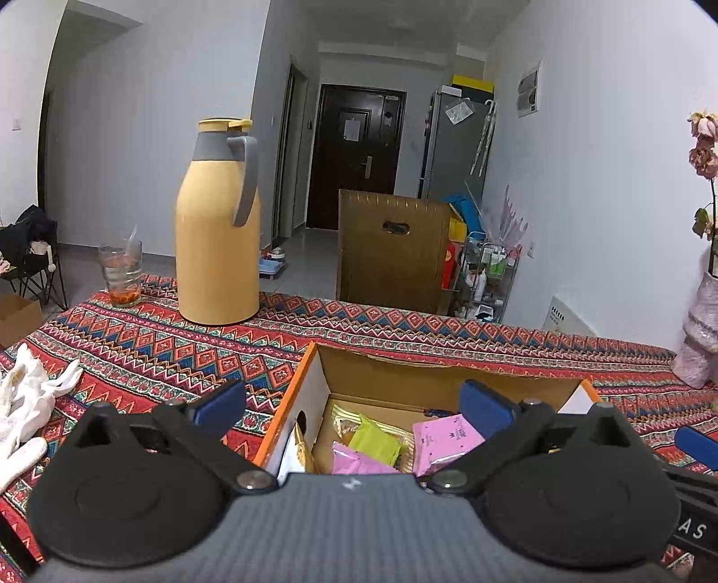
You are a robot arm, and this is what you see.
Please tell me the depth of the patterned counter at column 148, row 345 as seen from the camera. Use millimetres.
Estimated at 402 millimetres.

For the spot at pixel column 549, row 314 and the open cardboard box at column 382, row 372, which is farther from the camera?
Probably the spot at pixel column 549, row 314.

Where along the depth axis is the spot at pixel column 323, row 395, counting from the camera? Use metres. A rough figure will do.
It's about 0.34 metres away.

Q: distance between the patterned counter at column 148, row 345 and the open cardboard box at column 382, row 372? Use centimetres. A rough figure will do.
About 32 centimetres.

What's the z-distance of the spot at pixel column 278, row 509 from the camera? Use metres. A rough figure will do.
It's about 0.05 metres away.

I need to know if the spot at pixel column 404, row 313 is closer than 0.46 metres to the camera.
No

